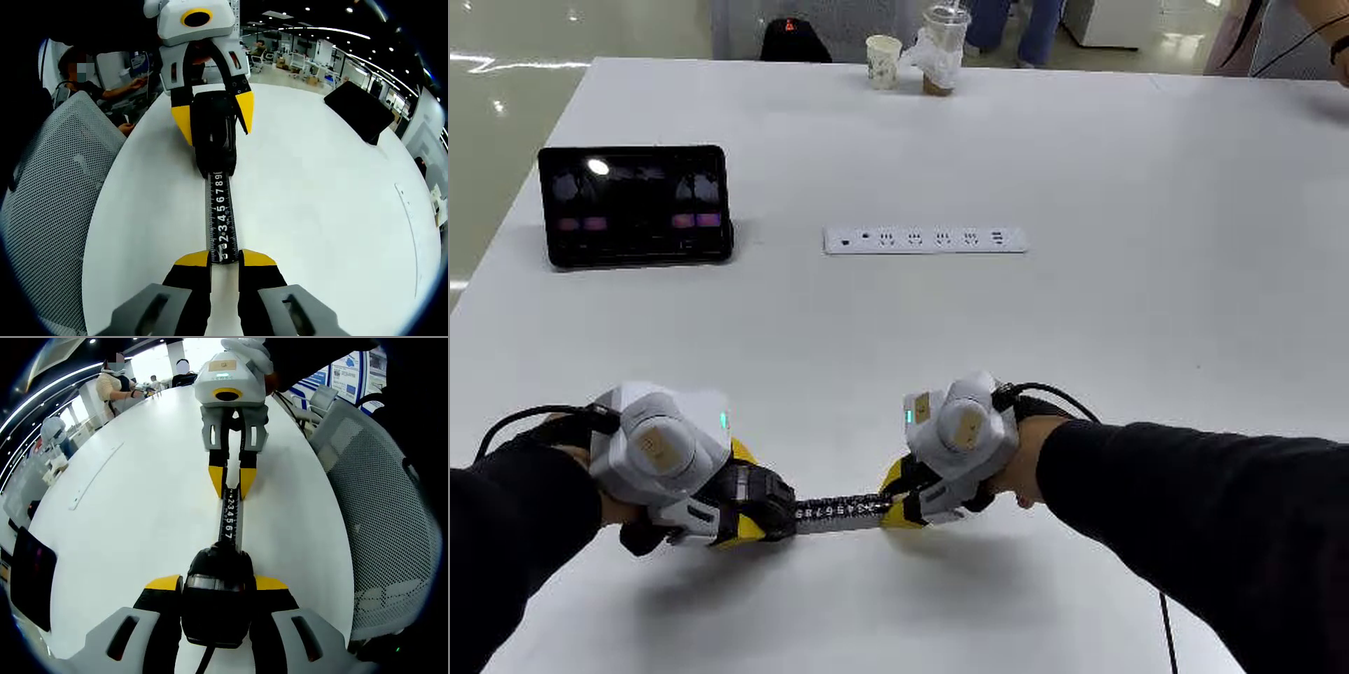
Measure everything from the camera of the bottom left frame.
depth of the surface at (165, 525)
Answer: About 20.2 cm from the camera.
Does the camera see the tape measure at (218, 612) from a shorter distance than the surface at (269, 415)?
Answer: yes
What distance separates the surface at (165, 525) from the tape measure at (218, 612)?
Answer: About 16.0 cm, straight-line.
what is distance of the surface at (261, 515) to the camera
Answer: Depth: 20.1 cm.
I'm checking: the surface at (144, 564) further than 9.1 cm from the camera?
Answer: yes
